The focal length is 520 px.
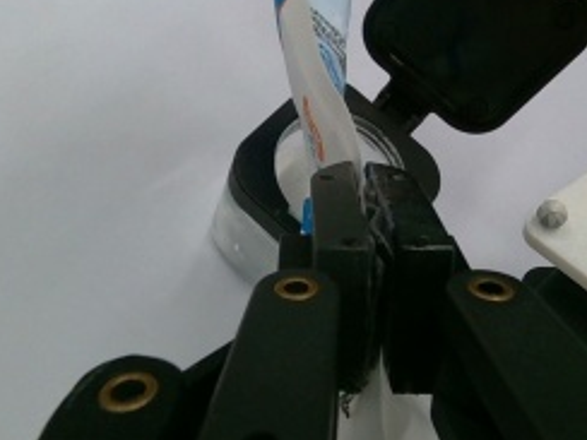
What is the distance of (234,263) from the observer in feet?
0.86

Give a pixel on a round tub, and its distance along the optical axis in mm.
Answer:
(263, 210), 197 mm

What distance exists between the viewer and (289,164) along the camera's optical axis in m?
0.21

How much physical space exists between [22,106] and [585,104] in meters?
0.38

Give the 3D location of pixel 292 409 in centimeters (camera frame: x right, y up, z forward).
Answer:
(0.0, -1.9, 5.4)

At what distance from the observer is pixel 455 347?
0.237 feet

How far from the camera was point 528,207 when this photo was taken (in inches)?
13.11

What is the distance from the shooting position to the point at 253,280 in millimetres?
264

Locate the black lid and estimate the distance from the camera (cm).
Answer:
[482, 20], 19.2 cm

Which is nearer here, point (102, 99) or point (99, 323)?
point (99, 323)

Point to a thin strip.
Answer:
(313, 56)

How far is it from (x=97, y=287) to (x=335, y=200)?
184mm

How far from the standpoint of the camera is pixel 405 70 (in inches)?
8.66

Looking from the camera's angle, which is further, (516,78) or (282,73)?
(282,73)

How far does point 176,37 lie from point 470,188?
0.20m

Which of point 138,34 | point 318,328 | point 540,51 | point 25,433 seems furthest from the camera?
point 138,34

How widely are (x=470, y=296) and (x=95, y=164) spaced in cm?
23.8

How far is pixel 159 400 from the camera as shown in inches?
2.30

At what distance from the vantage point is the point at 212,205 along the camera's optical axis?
279mm

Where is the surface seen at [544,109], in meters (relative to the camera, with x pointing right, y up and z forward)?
(0.182, 0.080, 0.369)
